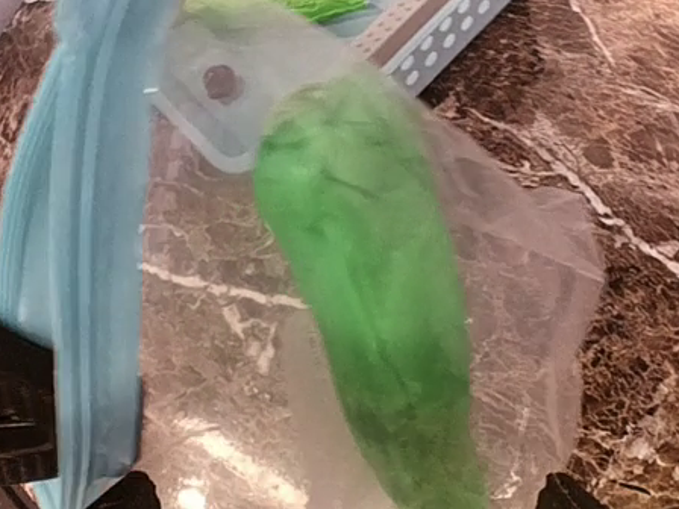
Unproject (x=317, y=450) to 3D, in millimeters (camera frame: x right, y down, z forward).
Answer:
(-11, 99, 250)

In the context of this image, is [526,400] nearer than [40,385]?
No

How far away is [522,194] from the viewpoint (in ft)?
0.802

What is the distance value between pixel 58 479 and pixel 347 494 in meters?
0.188

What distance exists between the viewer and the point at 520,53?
0.263 metres

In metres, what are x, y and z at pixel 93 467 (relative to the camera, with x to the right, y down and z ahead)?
(-0.043, 0.037, 0.079)

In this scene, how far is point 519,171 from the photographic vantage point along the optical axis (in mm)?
249

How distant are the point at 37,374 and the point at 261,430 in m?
0.207

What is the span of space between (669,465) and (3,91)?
602 millimetres

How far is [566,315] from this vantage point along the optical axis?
224mm

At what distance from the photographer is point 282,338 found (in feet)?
0.885

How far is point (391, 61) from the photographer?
214mm

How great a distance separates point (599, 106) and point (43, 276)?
26.3 cm

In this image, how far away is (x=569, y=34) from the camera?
0.840ft

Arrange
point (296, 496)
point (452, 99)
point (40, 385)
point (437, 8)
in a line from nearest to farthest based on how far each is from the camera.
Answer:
point (40, 385) < point (437, 8) < point (296, 496) < point (452, 99)

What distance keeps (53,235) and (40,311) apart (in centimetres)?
1.4

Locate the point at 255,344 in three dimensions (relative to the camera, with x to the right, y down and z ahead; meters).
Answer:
(-0.045, 0.048, 0.274)

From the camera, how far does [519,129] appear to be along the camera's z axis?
0.833ft

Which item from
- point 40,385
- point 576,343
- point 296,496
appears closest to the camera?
point 40,385

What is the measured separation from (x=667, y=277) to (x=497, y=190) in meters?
0.095

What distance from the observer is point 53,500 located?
8.1 centimetres

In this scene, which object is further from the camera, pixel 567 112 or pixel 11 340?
pixel 567 112

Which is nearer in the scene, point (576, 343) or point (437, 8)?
point (437, 8)
